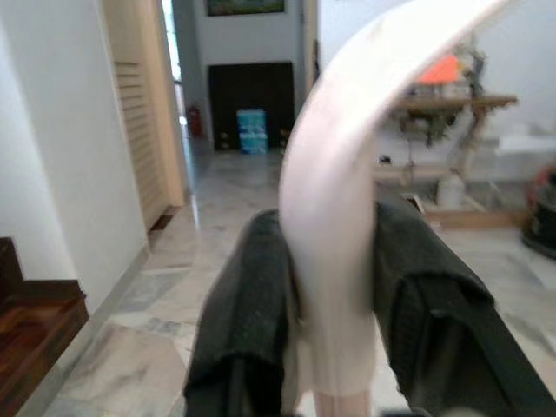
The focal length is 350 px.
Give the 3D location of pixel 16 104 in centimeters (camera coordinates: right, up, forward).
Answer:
(-70.9, 26.5, 94.4)

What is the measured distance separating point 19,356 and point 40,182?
0.469 meters

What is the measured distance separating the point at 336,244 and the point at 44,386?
1.197 meters

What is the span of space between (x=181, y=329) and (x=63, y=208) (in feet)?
1.789

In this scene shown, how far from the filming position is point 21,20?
958 millimetres

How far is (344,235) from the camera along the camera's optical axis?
0.068 metres

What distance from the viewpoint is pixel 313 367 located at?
89 mm

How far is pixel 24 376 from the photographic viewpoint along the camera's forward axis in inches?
34.86

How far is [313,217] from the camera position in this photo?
2.65 inches

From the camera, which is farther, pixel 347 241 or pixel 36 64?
pixel 36 64

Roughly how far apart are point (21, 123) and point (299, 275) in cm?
115.9

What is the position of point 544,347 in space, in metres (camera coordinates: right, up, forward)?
(0.801, -0.435, 1.054)

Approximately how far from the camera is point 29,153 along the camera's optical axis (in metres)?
0.983

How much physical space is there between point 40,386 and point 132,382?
229 millimetres

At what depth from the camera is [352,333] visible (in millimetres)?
82

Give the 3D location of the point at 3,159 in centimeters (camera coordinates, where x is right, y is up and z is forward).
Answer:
(-78.2, 12.3, 99.1)

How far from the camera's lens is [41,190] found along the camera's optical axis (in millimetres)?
1017

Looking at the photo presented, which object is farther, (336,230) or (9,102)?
(9,102)

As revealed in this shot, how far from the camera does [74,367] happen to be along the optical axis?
3.499ft

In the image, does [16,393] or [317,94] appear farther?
[16,393]

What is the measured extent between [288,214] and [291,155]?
0.012 m
